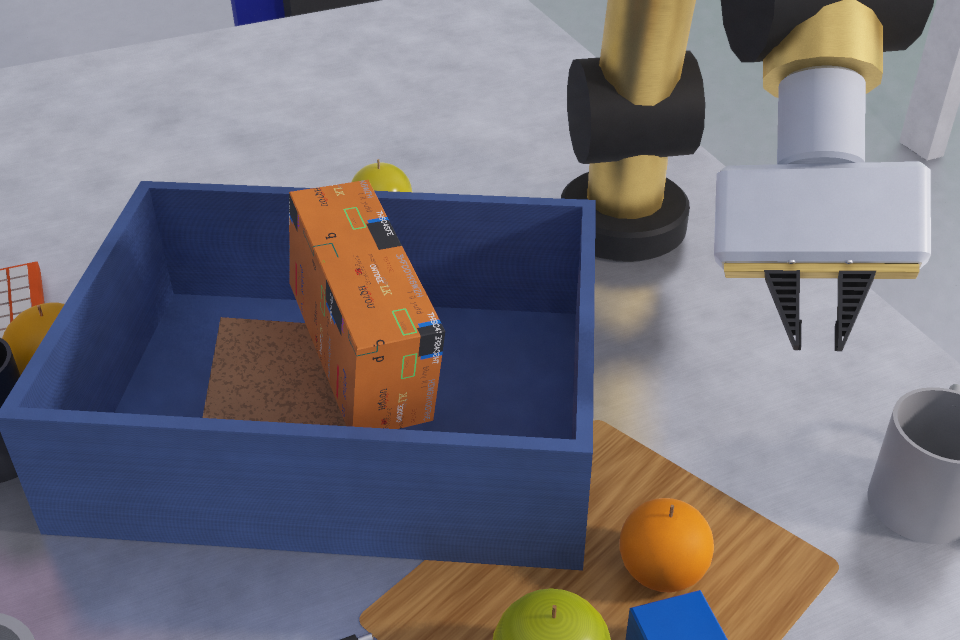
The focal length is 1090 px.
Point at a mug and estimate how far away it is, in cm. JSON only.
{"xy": [916, 475], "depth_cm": 76.9}
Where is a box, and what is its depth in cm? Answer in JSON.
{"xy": [364, 307], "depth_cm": 72.2}
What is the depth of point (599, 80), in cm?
98.4
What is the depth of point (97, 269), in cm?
86.4
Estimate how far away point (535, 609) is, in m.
0.67
